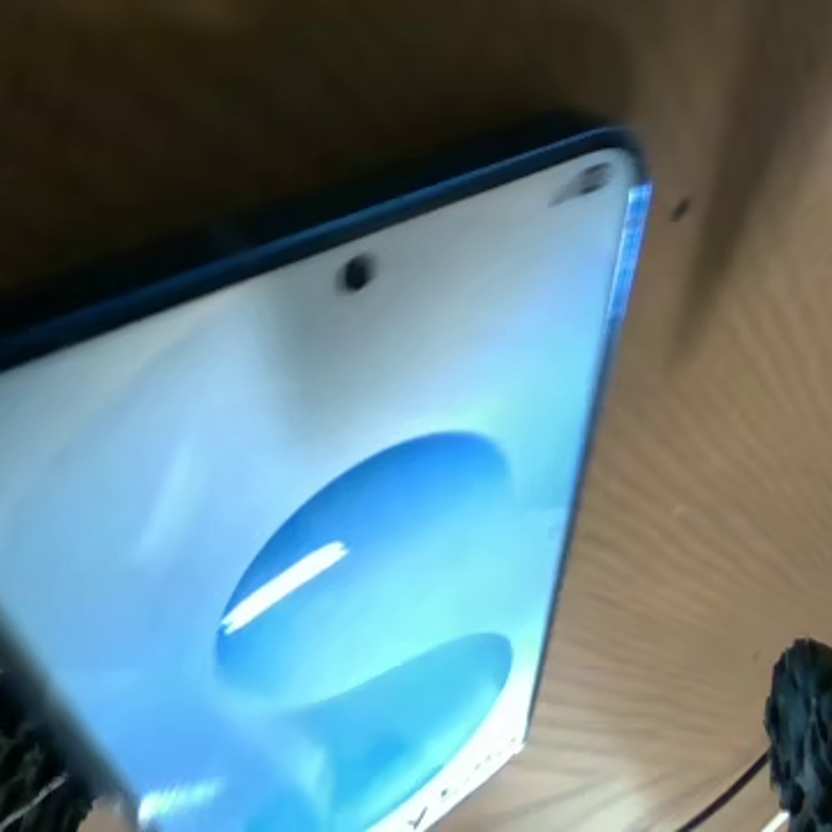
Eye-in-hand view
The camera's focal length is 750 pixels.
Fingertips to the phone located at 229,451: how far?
1.7 inches
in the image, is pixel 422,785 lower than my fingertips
yes
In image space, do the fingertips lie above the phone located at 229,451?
no
